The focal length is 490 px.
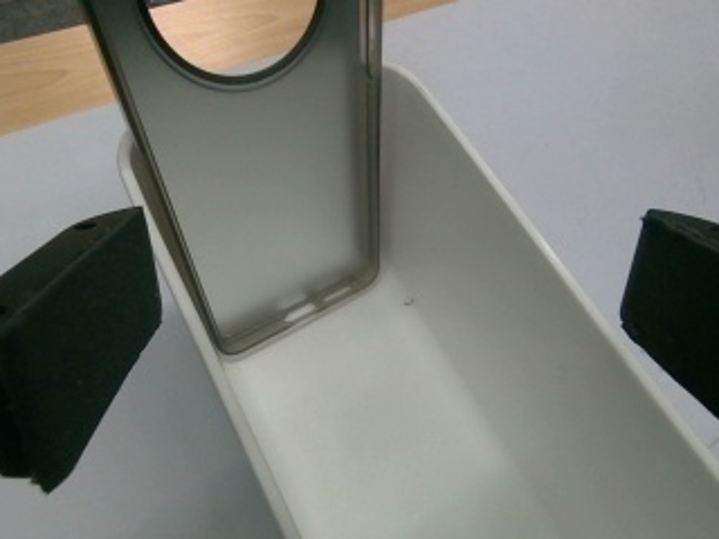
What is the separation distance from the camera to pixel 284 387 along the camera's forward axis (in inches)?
7.84

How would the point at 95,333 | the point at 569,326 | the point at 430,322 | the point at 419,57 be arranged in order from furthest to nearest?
the point at 419,57 → the point at 430,322 → the point at 569,326 → the point at 95,333

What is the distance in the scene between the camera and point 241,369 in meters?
0.201

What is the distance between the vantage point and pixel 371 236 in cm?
21.1

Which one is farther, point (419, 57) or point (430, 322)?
point (419, 57)

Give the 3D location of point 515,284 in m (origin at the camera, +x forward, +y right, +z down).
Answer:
(0.153, 0.049, 0.005)

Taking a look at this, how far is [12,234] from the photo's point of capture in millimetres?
217

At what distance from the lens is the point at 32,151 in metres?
0.240

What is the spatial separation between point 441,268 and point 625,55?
0.264 meters

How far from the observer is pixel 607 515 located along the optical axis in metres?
0.154

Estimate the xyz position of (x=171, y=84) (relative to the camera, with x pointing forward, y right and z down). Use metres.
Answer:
(0.127, -0.049, -0.049)

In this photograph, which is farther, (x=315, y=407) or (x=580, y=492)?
(x=315, y=407)

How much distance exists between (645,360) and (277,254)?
7.01 inches

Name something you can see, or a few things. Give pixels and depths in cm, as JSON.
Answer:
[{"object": "grey plate", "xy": [266, 192], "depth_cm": 16.9}]

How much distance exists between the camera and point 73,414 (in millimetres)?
67

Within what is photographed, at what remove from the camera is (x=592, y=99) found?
12.27 inches

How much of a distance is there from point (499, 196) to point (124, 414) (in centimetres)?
16.0

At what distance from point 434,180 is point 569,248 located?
119 millimetres
